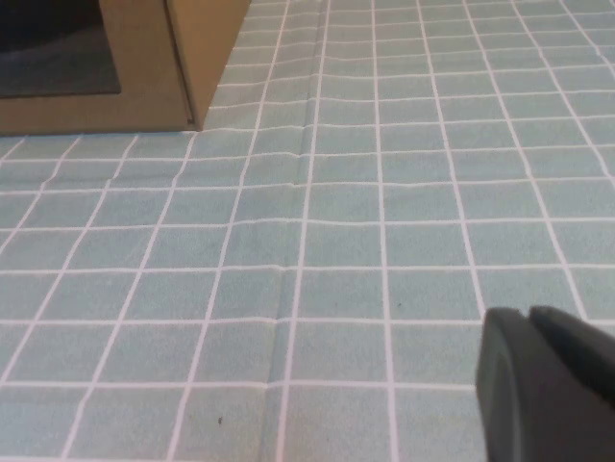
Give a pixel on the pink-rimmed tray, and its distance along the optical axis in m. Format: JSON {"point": null, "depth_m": null}
Is pixel 504,382 nearer to the point the photo was taken from than the boxes near 145,58? Format: JSON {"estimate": true}
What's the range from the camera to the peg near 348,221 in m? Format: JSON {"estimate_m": null}
